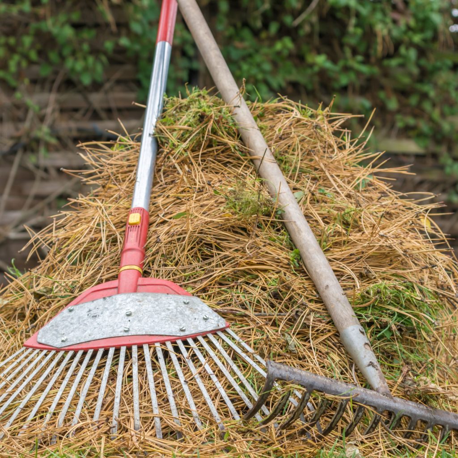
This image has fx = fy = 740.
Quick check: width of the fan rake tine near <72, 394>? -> It measures about 0.6cm.
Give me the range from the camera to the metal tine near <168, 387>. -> 93.2cm from the camera.
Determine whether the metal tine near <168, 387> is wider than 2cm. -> no
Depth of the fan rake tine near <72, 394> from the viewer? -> Looks like 93.4cm.
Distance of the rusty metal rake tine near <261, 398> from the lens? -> 88.0cm or so.
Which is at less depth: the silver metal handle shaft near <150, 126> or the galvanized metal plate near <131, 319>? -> Closer: the galvanized metal plate
